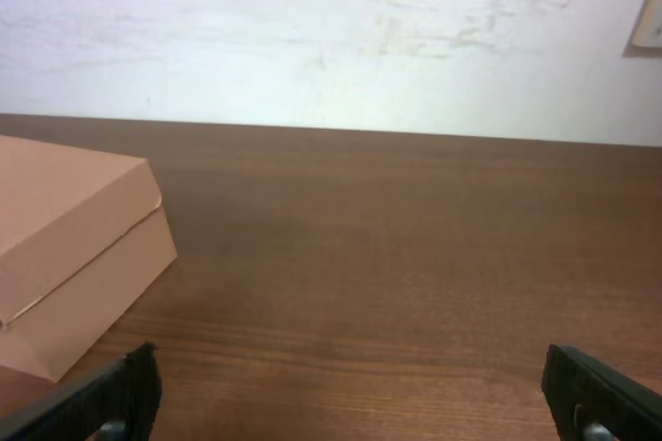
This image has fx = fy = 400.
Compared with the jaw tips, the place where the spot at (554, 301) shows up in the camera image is higher.
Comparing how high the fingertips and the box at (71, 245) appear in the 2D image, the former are lower.
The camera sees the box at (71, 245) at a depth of 10 inches.
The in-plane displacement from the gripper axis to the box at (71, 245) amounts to 7 inches left and 2 inches down.
